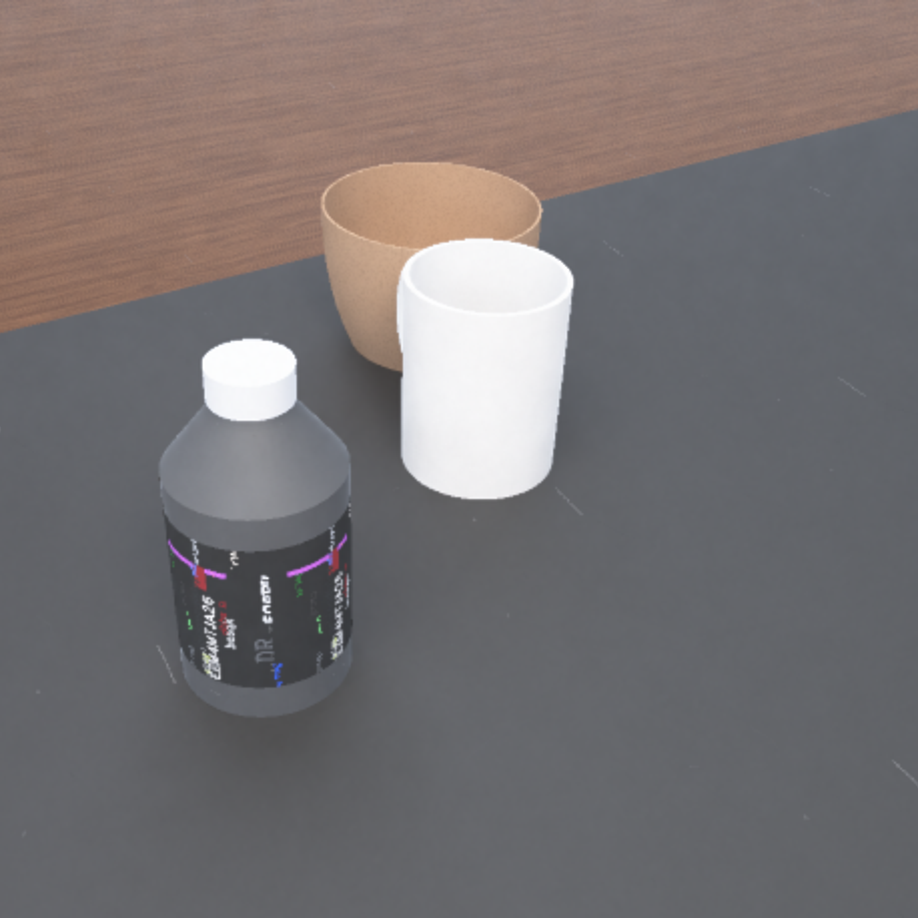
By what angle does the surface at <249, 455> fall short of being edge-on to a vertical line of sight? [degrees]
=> 37
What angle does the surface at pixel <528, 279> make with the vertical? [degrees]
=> 0
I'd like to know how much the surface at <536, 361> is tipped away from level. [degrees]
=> 89
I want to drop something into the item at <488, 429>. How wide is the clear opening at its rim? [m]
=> 0.070
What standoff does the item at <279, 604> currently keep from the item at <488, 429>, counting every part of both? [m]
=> 0.095
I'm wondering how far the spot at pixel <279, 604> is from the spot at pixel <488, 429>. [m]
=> 0.156
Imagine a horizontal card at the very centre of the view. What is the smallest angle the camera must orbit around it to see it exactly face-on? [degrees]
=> 55
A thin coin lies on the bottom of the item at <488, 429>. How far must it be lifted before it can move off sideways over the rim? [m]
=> 0.091
